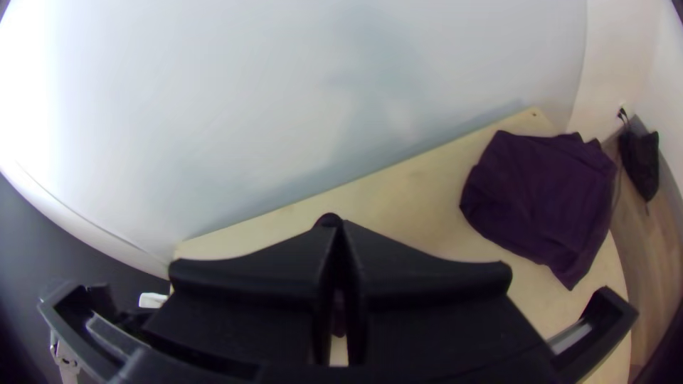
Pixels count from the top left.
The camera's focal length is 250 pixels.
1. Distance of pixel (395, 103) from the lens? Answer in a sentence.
Its depth is about 17.3 inches.
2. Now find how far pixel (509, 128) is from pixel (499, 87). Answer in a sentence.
It's about 3.9 inches.
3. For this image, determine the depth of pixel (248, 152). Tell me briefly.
19.1 inches or so.
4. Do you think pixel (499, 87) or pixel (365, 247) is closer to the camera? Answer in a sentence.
That's pixel (365, 247).
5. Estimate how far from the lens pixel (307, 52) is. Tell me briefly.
Roughly 13.5 inches.
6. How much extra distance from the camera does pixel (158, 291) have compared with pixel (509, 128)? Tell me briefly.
About 32.5 inches further away.
